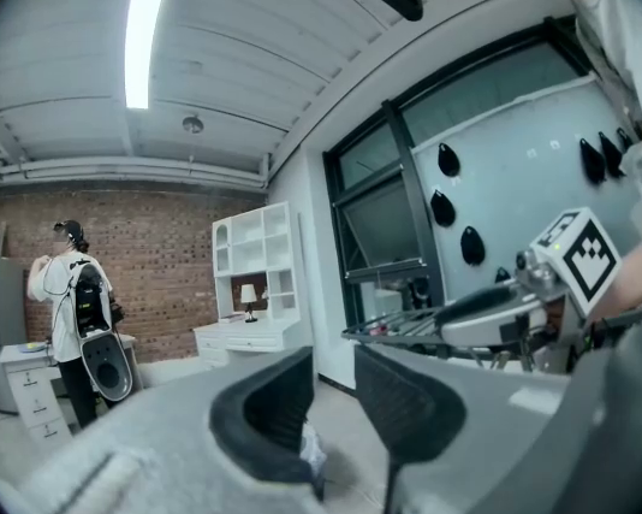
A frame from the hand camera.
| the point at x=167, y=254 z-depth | 1.76 m. |
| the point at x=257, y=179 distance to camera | 2.22 m. |
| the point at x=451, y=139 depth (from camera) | 1.00 m. |
